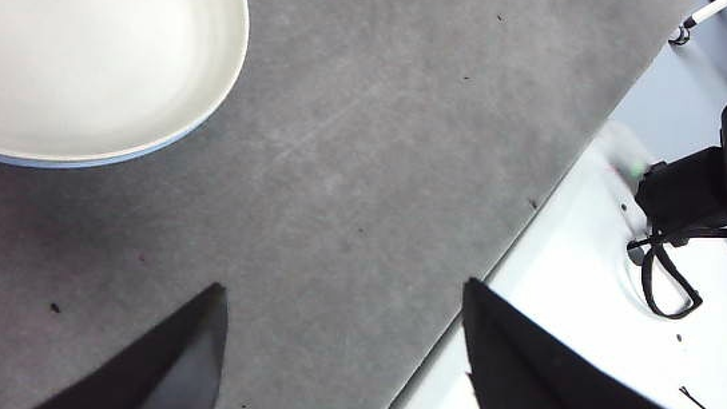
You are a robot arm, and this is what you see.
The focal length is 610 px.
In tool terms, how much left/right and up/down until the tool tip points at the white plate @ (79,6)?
14.2 centimetres to the left, then 3.1 centimetres up.
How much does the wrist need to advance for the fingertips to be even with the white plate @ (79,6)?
22.3 centimetres.
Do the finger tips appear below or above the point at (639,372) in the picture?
Above.
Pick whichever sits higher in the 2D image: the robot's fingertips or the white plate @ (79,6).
The white plate @ (79,6).
